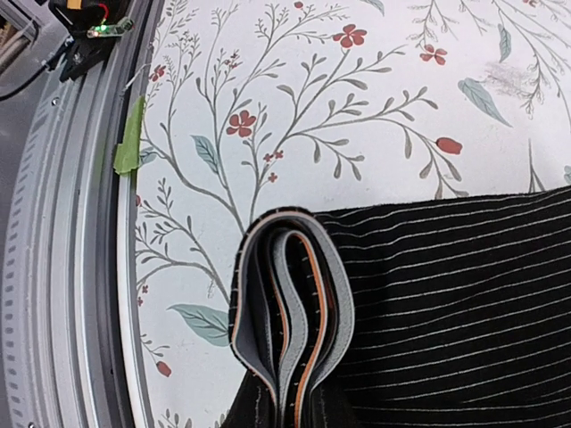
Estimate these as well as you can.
After a horizontal flip of the picture, would the green tape strip located at x=126, y=164 sit further to the left or right than the underwear located at x=421, y=314? right
If a ripple spread out evenly in all directions from the camera, which object would it pass first, the underwear located at x=421, y=314 or the green tape strip located at x=126, y=164? the underwear
If the camera were focused on the underwear located at x=421, y=314, would switching to the green tape strip located at x=126, y=164 mean focusing farther away? yes
After releasing the green tape strip located at x=126, y=164, which way in the camera image should the wrist move to get to the underwear located at x=421, y=314, right or left? right
